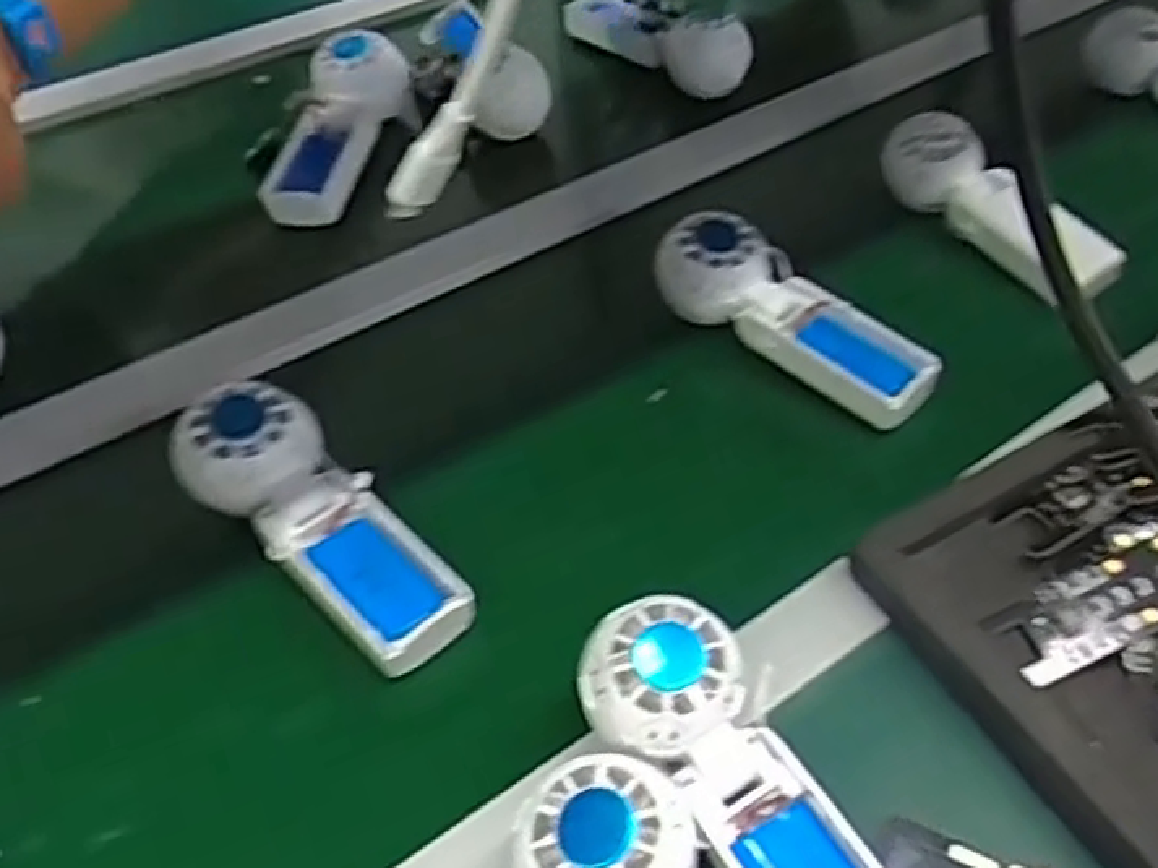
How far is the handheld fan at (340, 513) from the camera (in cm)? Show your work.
Endpoints: (198, 398), (447, 647)
True size: about 16.6 cm
Apparent size = sqrt((447 - 198)^2 + (647 - 398)^2) = 352 px
Focal length: about 1100 px
Distance from the camera = focal length * true size / apparent size = 1100 * 16.6 / 352 = 51.9 cm
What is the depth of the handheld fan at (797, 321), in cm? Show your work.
Endpoints: (663, 234), (913, 412)
True size: about 17.4 cm
Apparent size = sqrt((913 - 663)^2 + (412 - 234)^2) = 307 px
Distance from the camera = focal length * true size / apparent size = 1100 * 17.4 / 307 = 62.3 cm
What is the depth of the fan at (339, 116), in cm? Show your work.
Endpoints: (382, 33), (302, 227)
True size: about 14.6 cm
Apparent size = sqrt((382 - 302)^2 + (227 - 33)^2) = 210 px
Distance from the camera = focal length * true size / apparent size = 1100 * 14.6 / 210 = 76.5 cm
